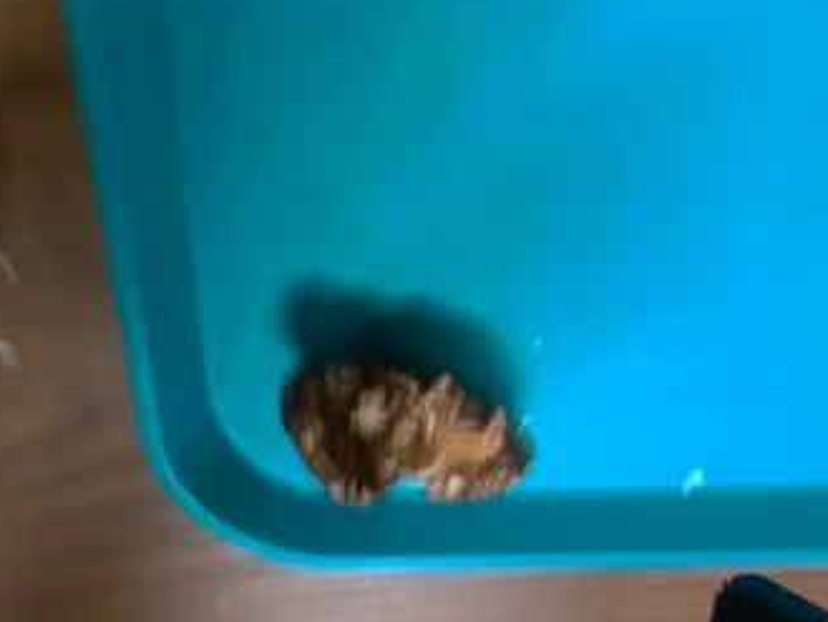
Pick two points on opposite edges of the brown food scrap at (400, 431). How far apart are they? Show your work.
Physical size ≈ 4.9 cm
Edges: (293, 437), (507, 427)
Size in the image = √((507 - 293)² + (437 - 427)²) = 214 px
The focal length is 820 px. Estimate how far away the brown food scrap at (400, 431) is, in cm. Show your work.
Depth = focal length × physical size / size in the image = 820 × 4.9 / 214 = 18.8 cm
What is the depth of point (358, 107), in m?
0.172
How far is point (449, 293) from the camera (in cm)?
19.4
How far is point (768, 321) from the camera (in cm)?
19.7
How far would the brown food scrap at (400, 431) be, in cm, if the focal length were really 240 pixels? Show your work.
Depth = focal length × physical size / size in the image = 240 × 4.9 / 214 = 5.5 cm
